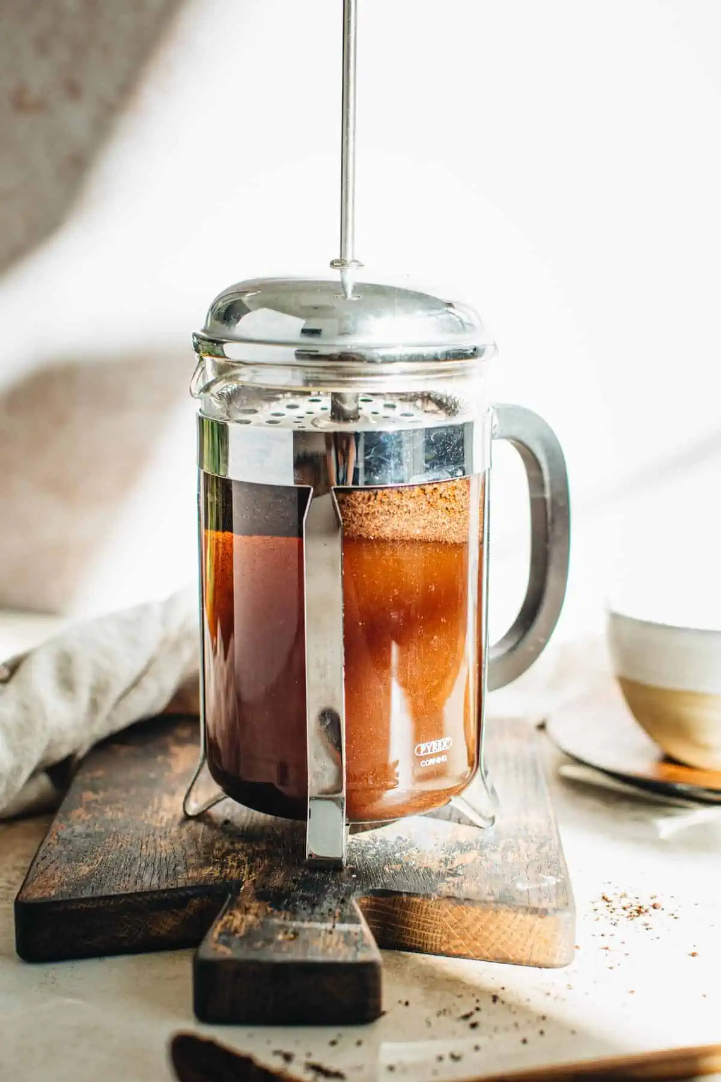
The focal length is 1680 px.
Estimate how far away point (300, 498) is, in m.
0.581
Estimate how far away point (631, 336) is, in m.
0.772
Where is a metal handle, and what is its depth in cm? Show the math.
Location: (542, 542)
Opposite edges: (516, 678), (542, 419)
Size in the image = sqrt((542 - 516)^2 + (678 - 419)^2) = 260 px
Real size ≈ 10.4 cm
Depth = focal length * real size / size in the image = 1680 * 10.4 / 260 = 67.2 cm
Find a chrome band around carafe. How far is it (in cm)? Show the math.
Location: (343, 452)
Opposite edges: (198, 452), (489, 452)
Size in the image = 489 - 198 = 291 px
Real size ≈ 10.1 cm
Depth = focal length * real size / size in the image = 1680 * 10.1 / 291 = 58.3 cm
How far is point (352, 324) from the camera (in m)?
0.563
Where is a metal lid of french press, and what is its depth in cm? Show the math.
Location: (342, 324)
Opposite edges: (208, 317), (489, 335)
Size in the image = sqrt((489 - 208)^2 + (335 - 317)^2) = 282 px
Real size ≈ 9.6 cm
Depth = focal length * real size / size in the image = 1680 * 9.6 / 282 = 57.2 cm
